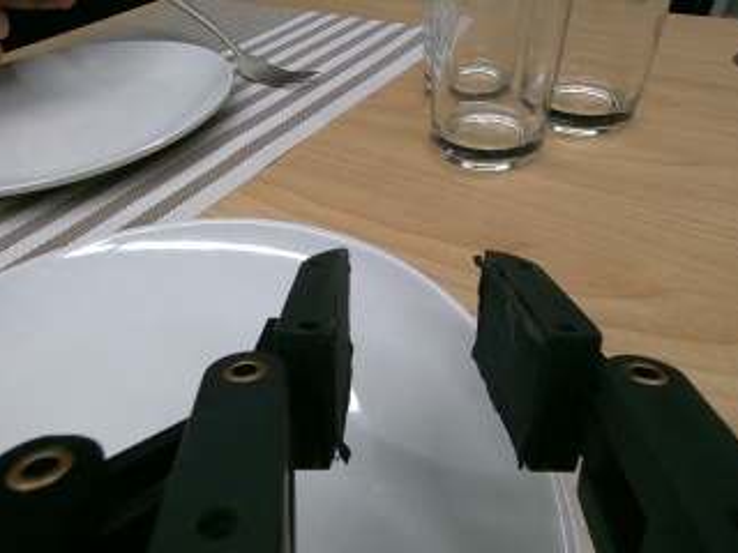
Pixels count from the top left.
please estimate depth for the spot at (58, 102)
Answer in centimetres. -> 33.2
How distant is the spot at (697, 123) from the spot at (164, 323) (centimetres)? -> 28.1
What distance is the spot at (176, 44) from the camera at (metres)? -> 0.358
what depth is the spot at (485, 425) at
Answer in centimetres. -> 12.5
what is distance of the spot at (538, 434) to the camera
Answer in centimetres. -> 7.8
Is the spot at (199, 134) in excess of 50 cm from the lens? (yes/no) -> No
